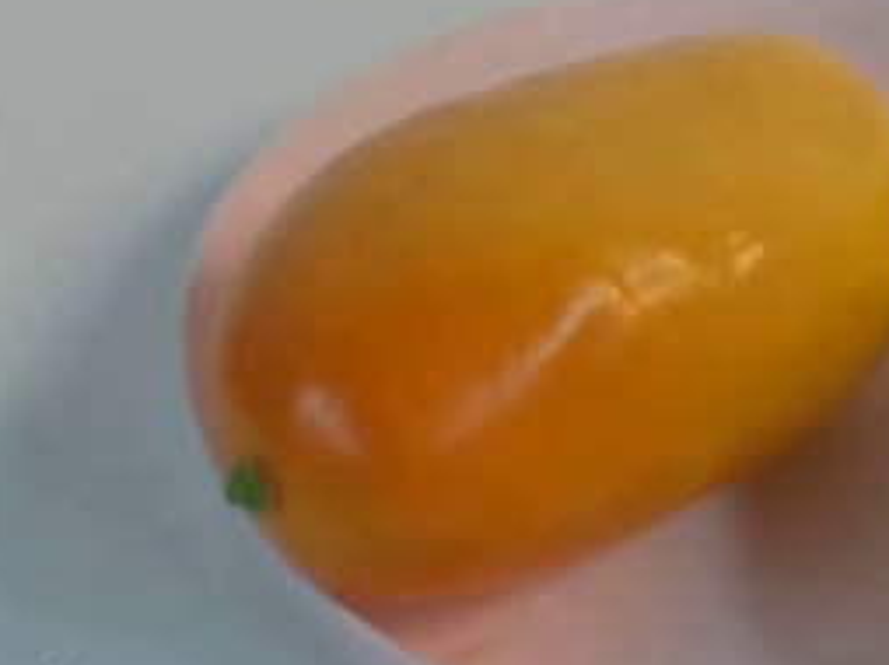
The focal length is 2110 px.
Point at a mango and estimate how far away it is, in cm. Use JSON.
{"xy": [551, 306], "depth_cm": 26.0}
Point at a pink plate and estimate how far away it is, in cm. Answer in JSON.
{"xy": [778, 663], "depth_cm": 28.3}
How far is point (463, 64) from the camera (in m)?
0.370
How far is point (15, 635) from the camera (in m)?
0.301
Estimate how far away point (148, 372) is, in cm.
34.1
